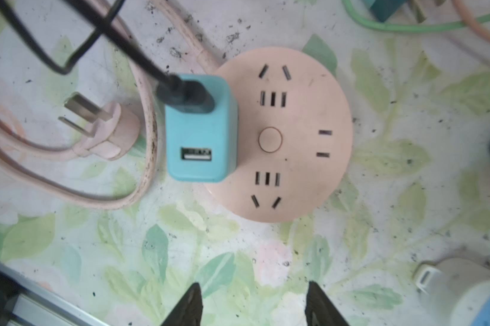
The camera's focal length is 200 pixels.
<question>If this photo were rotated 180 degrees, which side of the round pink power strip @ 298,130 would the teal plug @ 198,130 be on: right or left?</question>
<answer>right</answer>
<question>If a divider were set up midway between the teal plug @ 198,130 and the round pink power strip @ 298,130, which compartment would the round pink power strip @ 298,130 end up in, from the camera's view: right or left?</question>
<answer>right</answer>
